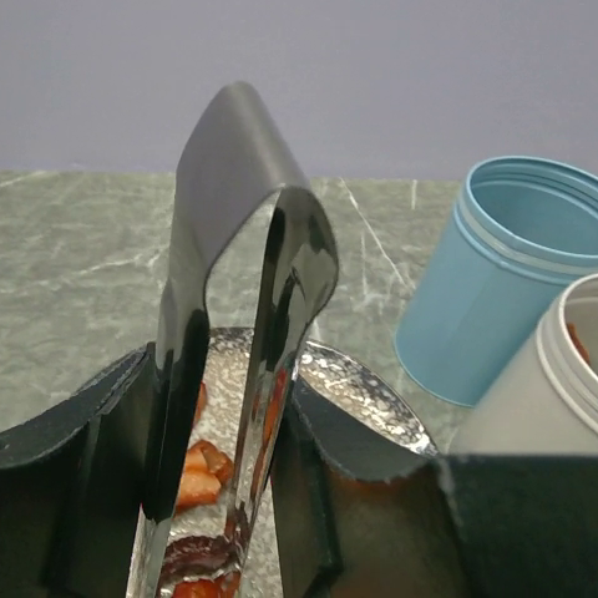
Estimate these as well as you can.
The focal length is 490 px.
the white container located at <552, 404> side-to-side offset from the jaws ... 16.1 cm to the right
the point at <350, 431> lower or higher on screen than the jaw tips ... lower
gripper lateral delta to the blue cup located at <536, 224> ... 23.1 cm to the right
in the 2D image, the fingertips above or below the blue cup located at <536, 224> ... below
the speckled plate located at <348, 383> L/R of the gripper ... right
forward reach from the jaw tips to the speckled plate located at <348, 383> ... 10.6 cm
